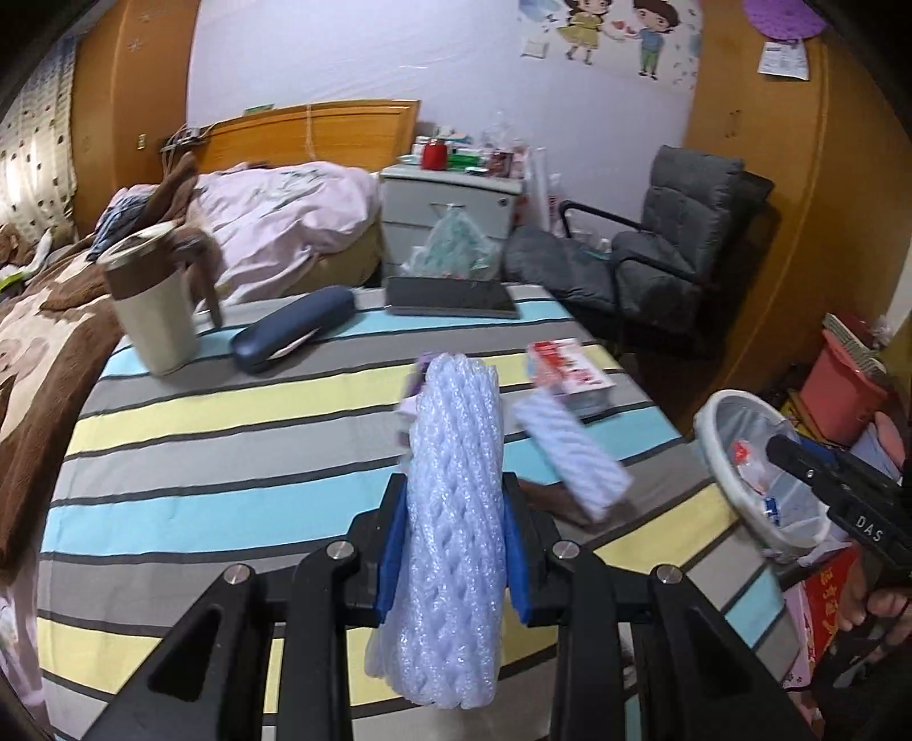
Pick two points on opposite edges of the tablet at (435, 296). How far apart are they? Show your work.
Physical size ≈ 15.6 cm
Opposite edges: (384, 294), (512, 299)
Apparent size = √((512 − 384)² + (299 − 294)²) = 128 px
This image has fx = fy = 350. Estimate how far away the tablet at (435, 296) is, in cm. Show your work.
Distance = focal length × physical size / apparent size = 350 × 15.6 / 128 = 42.7 cm
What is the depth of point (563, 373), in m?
0.278
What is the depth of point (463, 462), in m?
0.107
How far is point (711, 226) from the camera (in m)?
0.484
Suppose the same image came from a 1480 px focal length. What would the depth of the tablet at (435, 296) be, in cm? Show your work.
Distance = focal length × physical size / apparent size = 1480 × 15.6 / 128 = 180.4 cm
